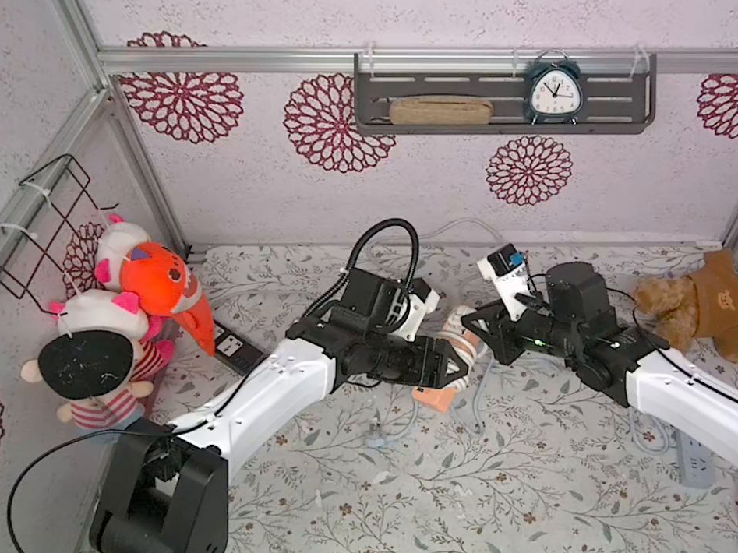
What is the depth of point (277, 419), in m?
0.559
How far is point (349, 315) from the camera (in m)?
0.694
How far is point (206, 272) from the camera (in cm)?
120.3
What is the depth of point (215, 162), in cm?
111.4
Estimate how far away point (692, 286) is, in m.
1.053
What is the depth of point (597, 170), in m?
1.150
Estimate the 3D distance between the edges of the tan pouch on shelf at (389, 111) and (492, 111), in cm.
16.1
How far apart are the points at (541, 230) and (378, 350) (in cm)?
65.8
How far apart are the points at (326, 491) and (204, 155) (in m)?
0.666
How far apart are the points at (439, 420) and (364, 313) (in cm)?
36.0
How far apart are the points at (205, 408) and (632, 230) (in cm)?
102.4
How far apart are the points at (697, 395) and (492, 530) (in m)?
0.433
